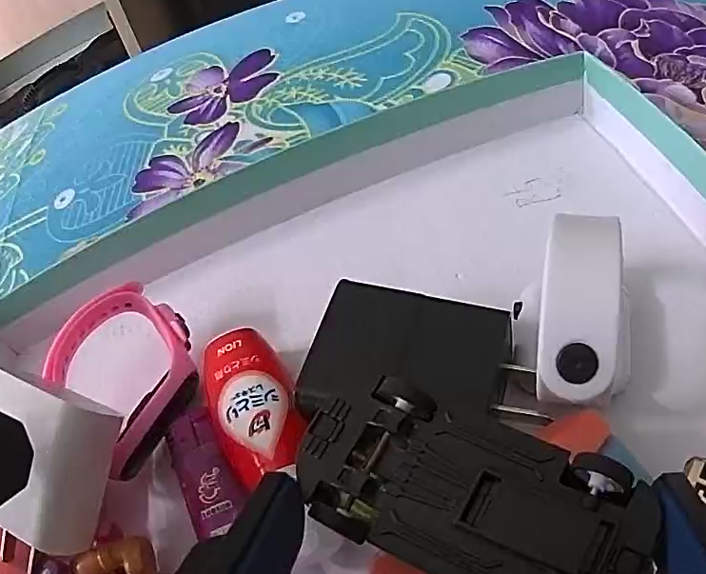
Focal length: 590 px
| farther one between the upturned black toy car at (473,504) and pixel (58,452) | pixel (58,452) |
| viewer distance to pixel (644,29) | 25.9cm |
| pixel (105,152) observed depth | 31.3cm |
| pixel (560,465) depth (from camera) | 10.2cm |
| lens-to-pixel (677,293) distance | 16.6cm |
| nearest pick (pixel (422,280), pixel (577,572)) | pixel (577,572) |
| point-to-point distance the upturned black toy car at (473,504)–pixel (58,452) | 10.6cm |
